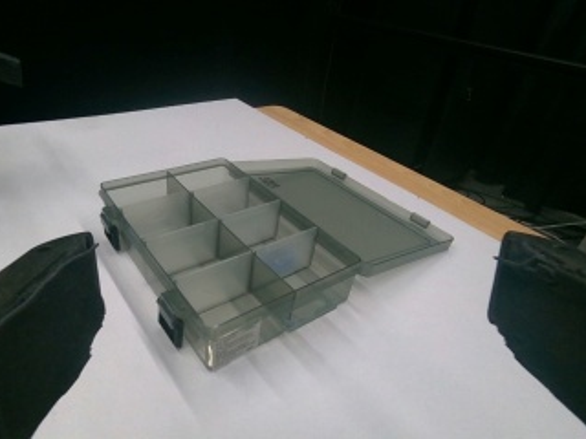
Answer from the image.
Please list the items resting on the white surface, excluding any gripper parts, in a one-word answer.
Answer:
Box
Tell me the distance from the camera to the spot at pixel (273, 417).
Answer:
Approximately 228 millimetres.
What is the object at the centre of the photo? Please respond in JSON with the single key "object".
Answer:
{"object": "open compartment storage box"}
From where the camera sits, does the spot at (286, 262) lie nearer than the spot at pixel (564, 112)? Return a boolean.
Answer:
True
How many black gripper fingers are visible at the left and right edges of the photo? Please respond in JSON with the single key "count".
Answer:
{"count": 2}
